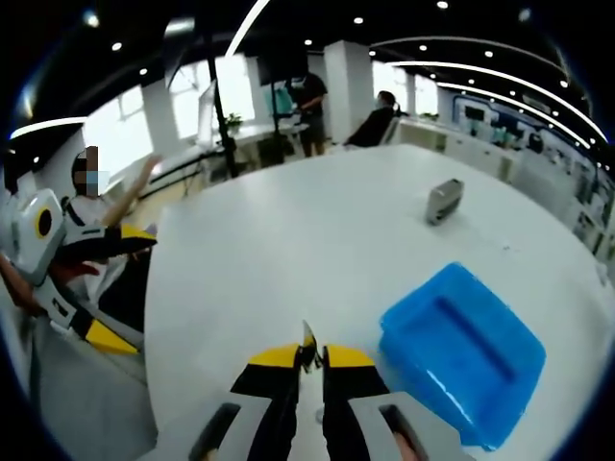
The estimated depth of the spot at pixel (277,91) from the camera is 1.3 metres.
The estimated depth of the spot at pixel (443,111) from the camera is 3.6 metres.
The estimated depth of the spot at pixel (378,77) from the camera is 3.4 metres.
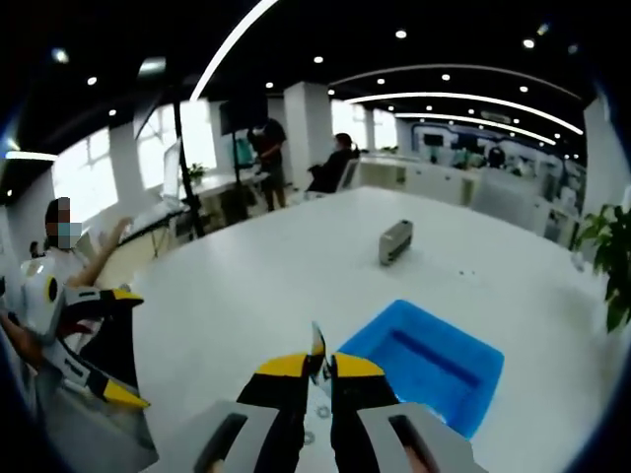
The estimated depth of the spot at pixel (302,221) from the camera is 0.7 metres.
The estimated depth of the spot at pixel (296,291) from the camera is 0.4 metres.
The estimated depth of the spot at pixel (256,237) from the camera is 0.6 metres.
